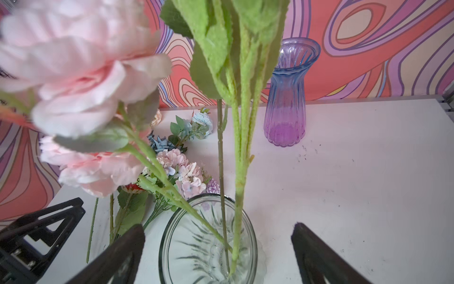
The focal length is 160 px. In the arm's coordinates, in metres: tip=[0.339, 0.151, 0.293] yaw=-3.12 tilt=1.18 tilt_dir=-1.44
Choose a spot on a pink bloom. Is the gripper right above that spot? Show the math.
Pink bloom: at (78, 48)
Going straight down, the gripper lands at: (255, 267)
Offset right in the image ≈ -0.028 m
Offset up in the image ≈ 0.042 m
Image right, in the arm's axes = (cos(yaw), sin(yaw)) = (cos(-3.12), sin(-3.12)) = (-1.000, -0.022)
Image up, in the arm's axes = (-sin(yaw), cos(yaw)) = (0.022, -1.000)
Move = offset right · image right + offset up · image up = -0.028 · (-1.000, -0.022) + 0.042 · (0.022, -1.000) = (0.029, -0.041) m
Goal = tip + move = (0.339, 0.151) + (0.029, -0.041) = (0.368, 0.110) m
Length of the move = √(0.029² + (-0.041)²) = 0.050 m
Lined up (within 0.02 m)? 0.050 ≥ 0.02, so no
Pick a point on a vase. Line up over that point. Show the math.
Vase: at (284, 124)
Going straight down, the gripper lands at: (255, 267)
Offset right in the image ≈ 0.117 m
Offset up in the image ≈ 0.252 m
Image right, in the arm's axes = (cos(yaw), sin(yaw)) = (cos(-3.12), sin(-3.12)) = (-1.000, -0.022)
Image up, in the arm's axes = (-sin(yaw), cos(yaw)) = (0.022, -1.000)
Move = offset right · image right + offset up · image up = 0.117 · (-1.000, -0.022) + 0.252 · (0.022, -1.000) = (-0.111, -0.255) m
Goal = tip + move = (0.339, 0.151) + (-0.111, -0.255) = (0.228, -0.104) m
Length of the move = √((-0.111)² + (-0.255)²) = 0.278 m
Already lined up (within 0.02 m)? 0.278 ≥ 0.02, so no
